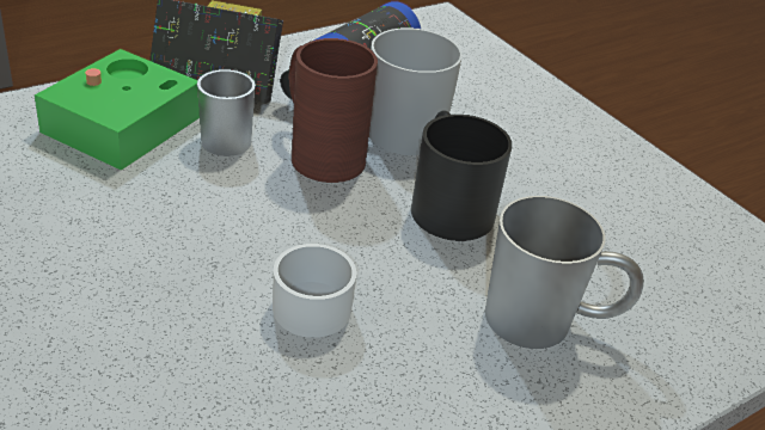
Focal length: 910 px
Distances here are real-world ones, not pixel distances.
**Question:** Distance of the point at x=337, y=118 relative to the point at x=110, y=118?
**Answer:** 0.192 m

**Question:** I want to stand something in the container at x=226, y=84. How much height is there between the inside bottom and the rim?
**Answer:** 0.056 m

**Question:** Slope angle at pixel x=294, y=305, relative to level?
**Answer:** 90°

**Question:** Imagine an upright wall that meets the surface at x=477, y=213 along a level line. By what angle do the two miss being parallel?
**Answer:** 0°

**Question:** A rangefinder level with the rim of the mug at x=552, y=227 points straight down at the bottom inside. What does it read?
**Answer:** 0.082 m

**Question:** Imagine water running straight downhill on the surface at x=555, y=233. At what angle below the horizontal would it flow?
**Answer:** 87°

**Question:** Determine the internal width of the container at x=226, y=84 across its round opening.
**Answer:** 0.045 m

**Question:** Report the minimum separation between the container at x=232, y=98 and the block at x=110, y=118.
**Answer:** 0.019 m

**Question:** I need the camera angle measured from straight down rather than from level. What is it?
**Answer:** 52°

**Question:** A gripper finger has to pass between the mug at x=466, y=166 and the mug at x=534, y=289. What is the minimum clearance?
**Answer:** 0.057 m

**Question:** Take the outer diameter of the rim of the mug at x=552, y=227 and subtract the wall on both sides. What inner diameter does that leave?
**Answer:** 0.070 m

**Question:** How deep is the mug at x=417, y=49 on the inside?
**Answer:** 0.084 m

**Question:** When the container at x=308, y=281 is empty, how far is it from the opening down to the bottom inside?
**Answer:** 0.035 m

